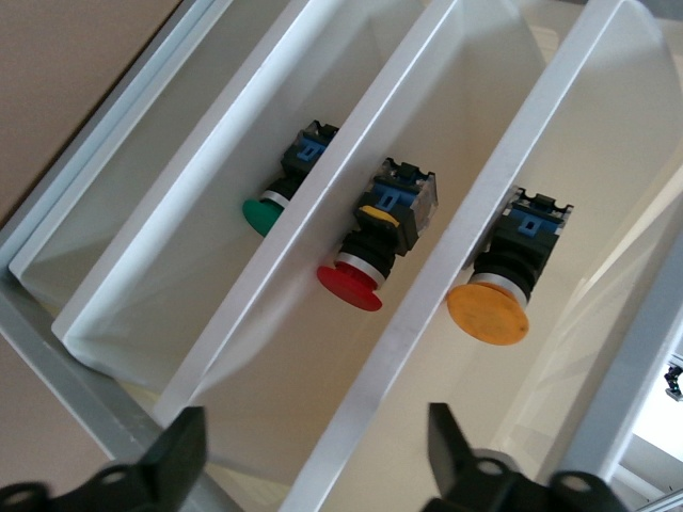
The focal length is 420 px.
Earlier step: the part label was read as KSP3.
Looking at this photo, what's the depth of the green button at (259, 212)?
24.4 centimetres
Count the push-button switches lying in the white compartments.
Three
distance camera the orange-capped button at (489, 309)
18.8 centimetres
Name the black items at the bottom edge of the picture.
Gripper fingers
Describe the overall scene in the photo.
A white container with slanted dividers holds three push-button switches with green, red and orange caps, each in its own compartment. Black gripper fingers reach in from the bottom edge, and a brown surface is visible on the left.
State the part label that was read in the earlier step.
The part label was read as KSP3.
